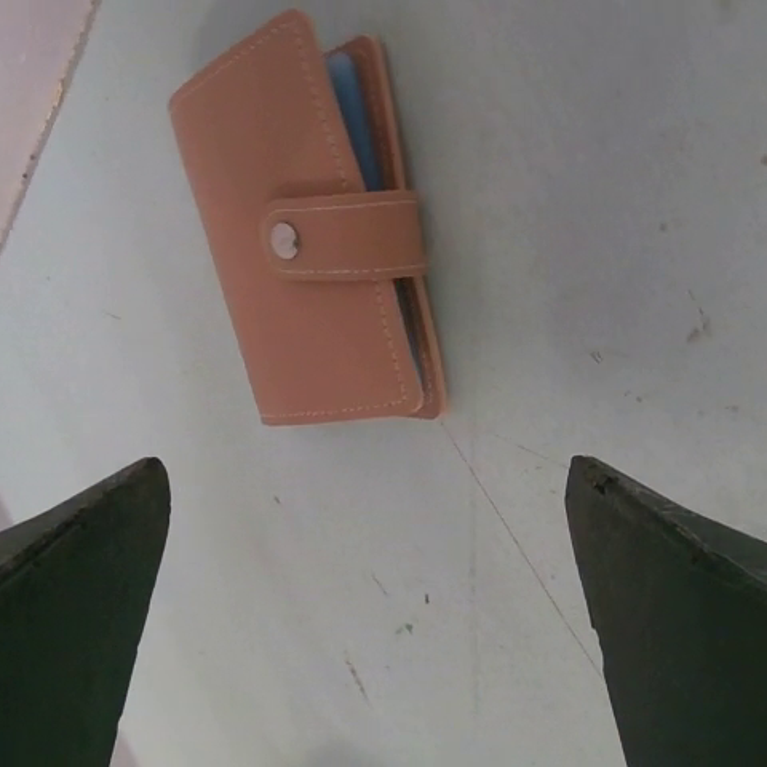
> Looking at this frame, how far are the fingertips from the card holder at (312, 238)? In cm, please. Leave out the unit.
6.3
